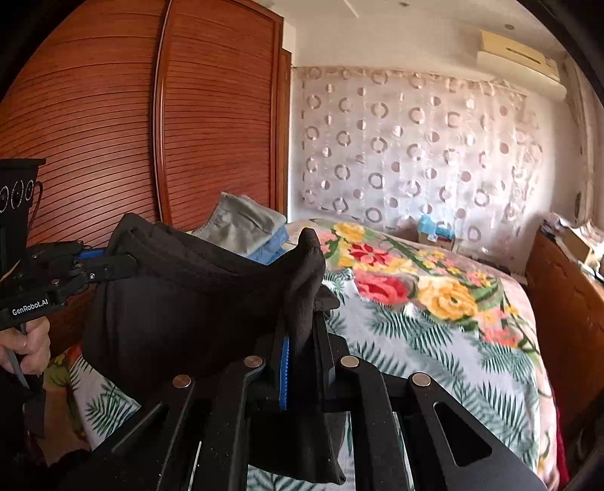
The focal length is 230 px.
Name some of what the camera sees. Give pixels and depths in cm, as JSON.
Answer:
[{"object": "bed", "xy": [434, 340], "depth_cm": 36.0}]

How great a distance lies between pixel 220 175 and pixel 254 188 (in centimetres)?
25.2

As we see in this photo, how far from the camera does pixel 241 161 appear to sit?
1.074 m

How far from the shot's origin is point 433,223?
1.750 m

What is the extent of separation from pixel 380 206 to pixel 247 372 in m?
2.108

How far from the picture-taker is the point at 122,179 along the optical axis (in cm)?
60.3

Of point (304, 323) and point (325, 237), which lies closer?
point (304, 323)

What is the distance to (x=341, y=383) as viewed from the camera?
0.071m

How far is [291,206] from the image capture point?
2.472 metres

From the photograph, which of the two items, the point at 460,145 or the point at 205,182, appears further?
the point at 460,145

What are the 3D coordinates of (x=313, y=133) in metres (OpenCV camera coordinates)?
(0.120, -1.180, 2.007)

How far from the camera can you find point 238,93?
2.934 feet

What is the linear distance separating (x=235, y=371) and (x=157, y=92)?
934 millimetres

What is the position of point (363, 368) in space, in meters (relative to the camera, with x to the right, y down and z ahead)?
(0.021, 0.036, 0.072)

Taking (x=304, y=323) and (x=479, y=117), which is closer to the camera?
(x=304, y=323)

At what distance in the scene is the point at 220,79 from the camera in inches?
30.69

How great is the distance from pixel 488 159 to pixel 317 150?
1540mm

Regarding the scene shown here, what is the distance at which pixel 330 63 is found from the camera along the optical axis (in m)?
1.602
